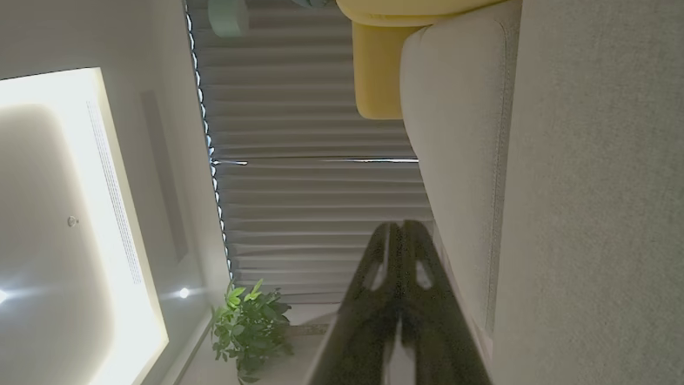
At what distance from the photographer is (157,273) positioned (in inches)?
149.80

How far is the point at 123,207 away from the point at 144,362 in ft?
4.154

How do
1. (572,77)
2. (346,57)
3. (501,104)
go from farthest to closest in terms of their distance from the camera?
(346,57), (501,104), (572,77)

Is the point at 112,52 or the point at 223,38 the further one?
the point at 223,38

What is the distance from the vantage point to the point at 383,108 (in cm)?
293.5

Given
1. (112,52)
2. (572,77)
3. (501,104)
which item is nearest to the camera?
(572,77)

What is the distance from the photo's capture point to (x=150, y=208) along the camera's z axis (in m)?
3.722

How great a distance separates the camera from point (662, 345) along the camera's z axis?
165mm

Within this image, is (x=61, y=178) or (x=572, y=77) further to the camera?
(x=61, y=178)

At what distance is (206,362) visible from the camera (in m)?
3.806

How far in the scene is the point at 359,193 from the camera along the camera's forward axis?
4093 millimetres

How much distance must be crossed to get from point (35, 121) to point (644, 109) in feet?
10.138

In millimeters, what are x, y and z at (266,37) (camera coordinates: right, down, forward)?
(-624, -1302, 3745)

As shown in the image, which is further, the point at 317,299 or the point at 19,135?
the point at 317,299

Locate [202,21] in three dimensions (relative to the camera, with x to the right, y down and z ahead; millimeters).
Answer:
(-1145, -1418, 3739)

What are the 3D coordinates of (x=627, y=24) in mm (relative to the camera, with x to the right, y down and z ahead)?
(134, -79, 187)

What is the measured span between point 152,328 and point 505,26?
3.681 m

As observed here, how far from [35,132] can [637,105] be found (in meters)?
3.082

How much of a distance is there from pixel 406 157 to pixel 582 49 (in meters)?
3.706

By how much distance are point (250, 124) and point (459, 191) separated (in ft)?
11.374

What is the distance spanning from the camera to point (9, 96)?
2.449 metres

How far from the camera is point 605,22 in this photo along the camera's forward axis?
0.205 metres

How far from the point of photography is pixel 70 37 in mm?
2882
